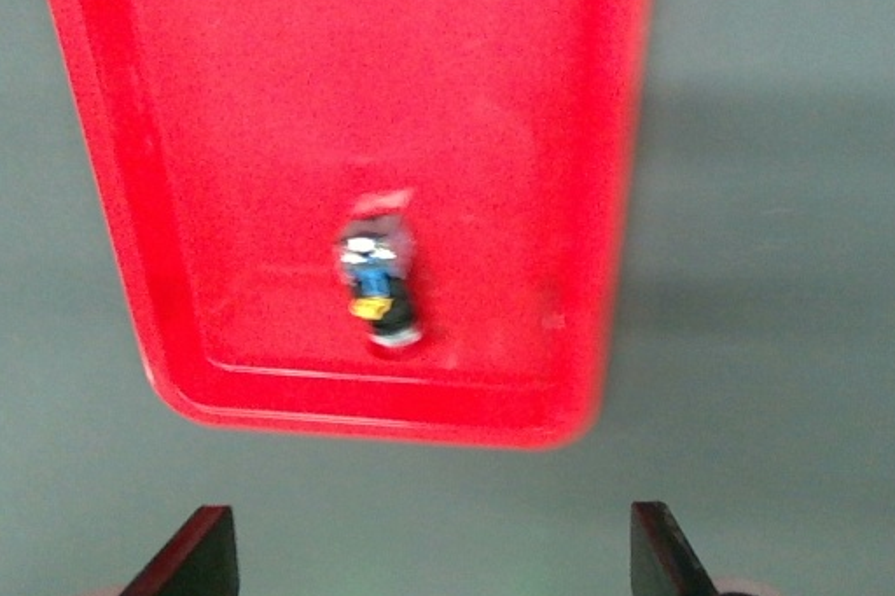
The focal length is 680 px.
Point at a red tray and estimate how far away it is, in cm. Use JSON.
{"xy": [296, 41], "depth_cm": 33.2}
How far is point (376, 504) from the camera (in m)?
0.477
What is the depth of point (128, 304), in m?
0.383
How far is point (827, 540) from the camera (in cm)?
45.6
